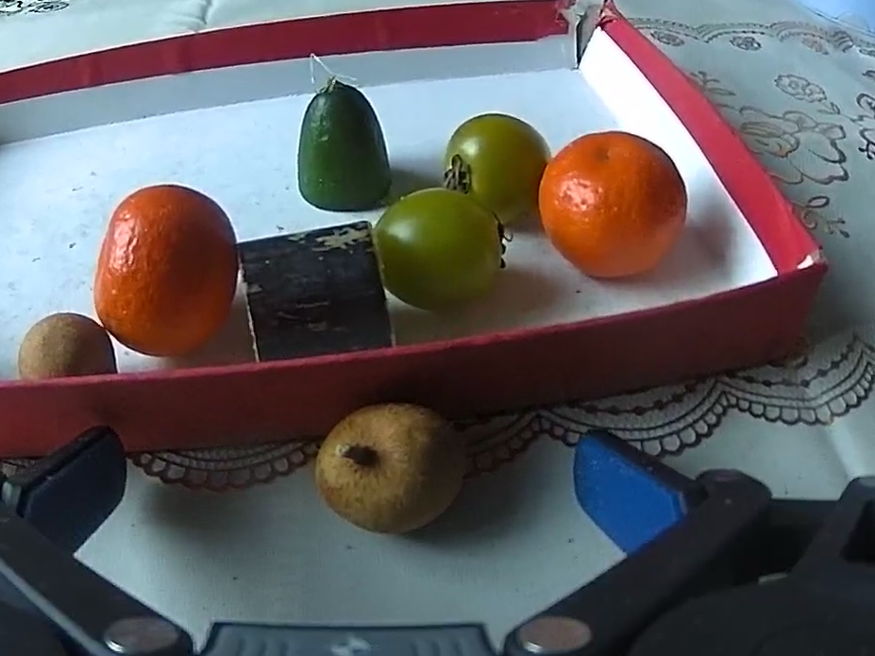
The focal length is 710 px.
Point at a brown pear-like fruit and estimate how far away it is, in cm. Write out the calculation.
Pixel: (391, 466)
Edge pixels: (340, 517), (442, 416)
Span in pixels = √((442 − 340)² + (517 − 416)²) = 144 px
Real span ≈ 2.9 cm
Distance from the camera = focal length × real span ÷ span in pixels = 710 × 2.9 ÷ 144 = 14.3 cm
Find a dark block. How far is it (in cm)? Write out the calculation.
Pixel: (318, 294)
Edge pixels: (248, 305), (380, 283)
Span in pixels = √((380 − 248)² + (305 − 283)²) = 134 px
Real span ≈ 3.1 cm
Distance from the camera = focal length × real span ÷ span in pixels = 710 × 3.1 ÷ 134 = 16.4 cm
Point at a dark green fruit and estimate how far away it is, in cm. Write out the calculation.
Pixel: (344, 150)
Edge pixels: (298, 145), (385, 145)
Span in pixels = 385 − 298 = 87 px
Real span ≈ 2.8 cm
Distance from the camera = focal length × real span ÷ span in pixels = 710 × 2.8 ÷ 87 = 22.9 cm
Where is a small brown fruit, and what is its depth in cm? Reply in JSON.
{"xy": [65, 348], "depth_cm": 15.8}
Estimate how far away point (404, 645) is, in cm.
6.0
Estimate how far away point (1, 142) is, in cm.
29.3
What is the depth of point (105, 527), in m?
0.15
